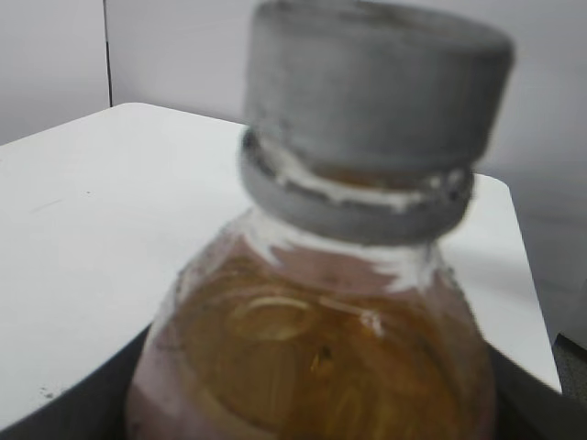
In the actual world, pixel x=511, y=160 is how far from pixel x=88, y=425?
~63 centimetres
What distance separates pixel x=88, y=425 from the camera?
~7 centimetres
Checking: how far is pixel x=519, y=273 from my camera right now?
~41 centimetres
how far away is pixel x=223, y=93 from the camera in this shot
~69 centimetres
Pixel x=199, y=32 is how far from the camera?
~66 centimetres
